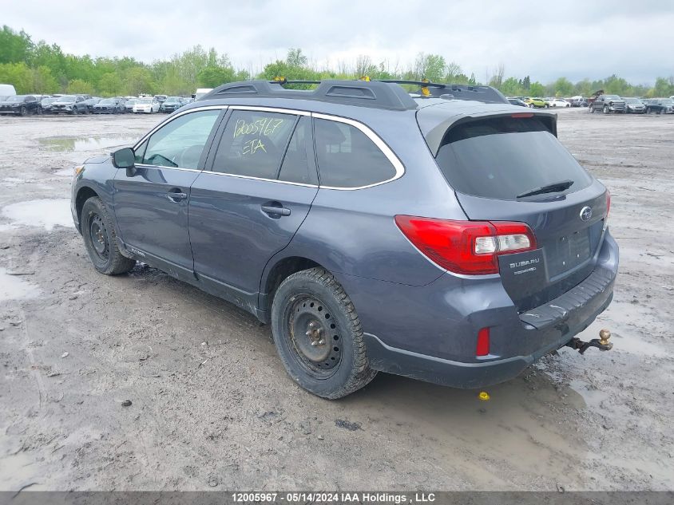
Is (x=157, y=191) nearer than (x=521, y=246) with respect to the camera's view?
No

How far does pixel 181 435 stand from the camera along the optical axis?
3024 millimetres

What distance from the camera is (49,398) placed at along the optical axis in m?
3.35

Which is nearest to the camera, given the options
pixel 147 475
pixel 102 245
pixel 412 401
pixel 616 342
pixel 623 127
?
pixel 147 475

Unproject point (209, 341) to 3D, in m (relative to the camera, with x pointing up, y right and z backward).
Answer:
(-0.71, -1.01, -4.15)

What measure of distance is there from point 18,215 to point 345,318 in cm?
700

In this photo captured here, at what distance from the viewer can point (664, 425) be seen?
3.18 m

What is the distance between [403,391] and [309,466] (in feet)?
3.23

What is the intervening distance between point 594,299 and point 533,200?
2.83 feet

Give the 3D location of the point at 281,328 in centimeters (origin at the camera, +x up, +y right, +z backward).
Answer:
(-52, -38, -358)

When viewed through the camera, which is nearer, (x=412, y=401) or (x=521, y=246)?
(x=521, y=246)

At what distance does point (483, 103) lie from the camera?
11.6ft

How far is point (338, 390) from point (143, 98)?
54.4 m

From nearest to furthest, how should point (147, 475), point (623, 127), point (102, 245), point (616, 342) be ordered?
1. point (147, 475)
2. point (616, 342)
3. point (102, 245)
4. point (623, 127)

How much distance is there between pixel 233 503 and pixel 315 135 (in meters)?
2.21

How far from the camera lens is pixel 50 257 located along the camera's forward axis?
613 cm

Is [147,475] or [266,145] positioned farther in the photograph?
[266,145]

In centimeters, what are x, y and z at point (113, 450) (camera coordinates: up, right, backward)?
(-109, -123, -289)

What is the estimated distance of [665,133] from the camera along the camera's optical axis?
2638cm

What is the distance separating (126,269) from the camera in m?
5.49

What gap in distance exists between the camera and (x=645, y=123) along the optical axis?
119ft

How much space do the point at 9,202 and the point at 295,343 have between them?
25.4 ft

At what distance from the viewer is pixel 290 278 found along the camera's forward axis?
3.39 metres
